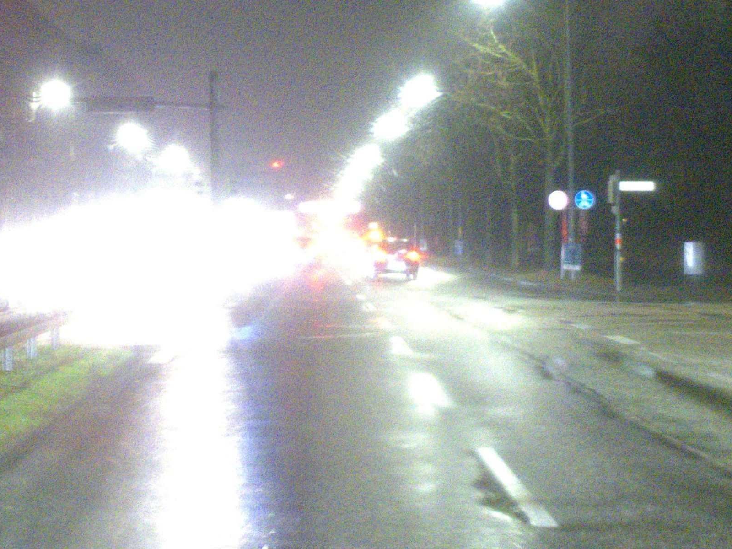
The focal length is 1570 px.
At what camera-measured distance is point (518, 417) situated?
44.3 ft

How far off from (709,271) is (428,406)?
40462 mm

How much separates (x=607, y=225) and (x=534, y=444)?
41558 millimetres

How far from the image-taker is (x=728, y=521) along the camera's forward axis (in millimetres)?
8795

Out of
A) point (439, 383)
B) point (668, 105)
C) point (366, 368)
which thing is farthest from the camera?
point (668, 105)

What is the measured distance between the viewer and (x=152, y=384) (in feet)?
54.0

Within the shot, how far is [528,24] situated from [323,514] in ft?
168

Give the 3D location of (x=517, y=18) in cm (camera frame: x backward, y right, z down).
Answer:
(-5872, 566, -950)

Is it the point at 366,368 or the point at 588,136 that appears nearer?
the point at 366,368

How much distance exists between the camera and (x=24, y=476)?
1006 centimetres

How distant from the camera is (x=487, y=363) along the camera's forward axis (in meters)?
18.5

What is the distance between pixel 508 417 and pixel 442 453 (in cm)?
220

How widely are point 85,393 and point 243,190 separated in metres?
31.7

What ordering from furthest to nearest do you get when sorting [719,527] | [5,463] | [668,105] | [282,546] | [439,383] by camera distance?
[668,105] → [439,383] → [5,463] → [719,527] → [282,546]

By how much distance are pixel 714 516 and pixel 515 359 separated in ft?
36.2

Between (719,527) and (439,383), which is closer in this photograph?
(719,527)

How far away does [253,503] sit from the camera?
30.7 feet

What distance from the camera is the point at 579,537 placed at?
821 cm

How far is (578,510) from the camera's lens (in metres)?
9.31

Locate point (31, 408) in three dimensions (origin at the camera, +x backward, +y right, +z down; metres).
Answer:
(-12.24, -2.62, 1.05)

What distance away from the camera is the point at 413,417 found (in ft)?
44.9

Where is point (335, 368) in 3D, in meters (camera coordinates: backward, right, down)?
(-18.35, -0.35, 1.10)

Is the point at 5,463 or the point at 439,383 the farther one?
the point at 439,383
